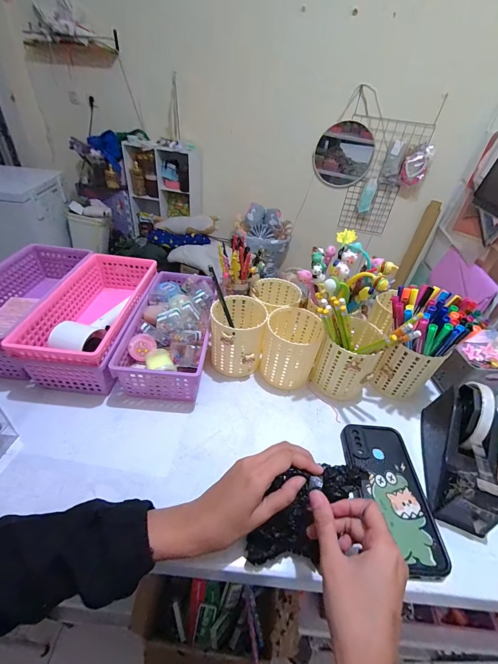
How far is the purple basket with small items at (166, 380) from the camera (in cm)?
47.7
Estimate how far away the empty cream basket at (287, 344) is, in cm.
45.7
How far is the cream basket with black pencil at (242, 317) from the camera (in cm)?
45.8
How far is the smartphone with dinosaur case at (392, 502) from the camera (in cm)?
34.8
